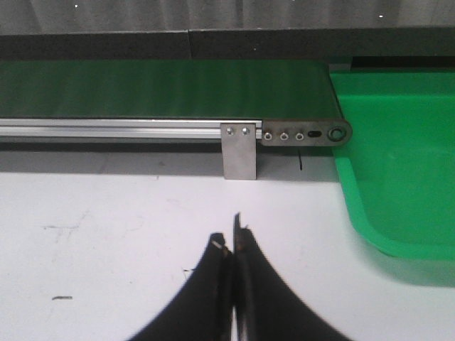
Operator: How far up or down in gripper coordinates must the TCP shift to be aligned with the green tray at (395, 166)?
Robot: 6.2 cm down
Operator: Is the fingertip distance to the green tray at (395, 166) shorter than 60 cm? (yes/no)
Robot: yes
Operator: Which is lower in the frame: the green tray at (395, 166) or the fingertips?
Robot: the fingertips
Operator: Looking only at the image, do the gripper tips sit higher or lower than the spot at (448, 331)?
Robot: higher
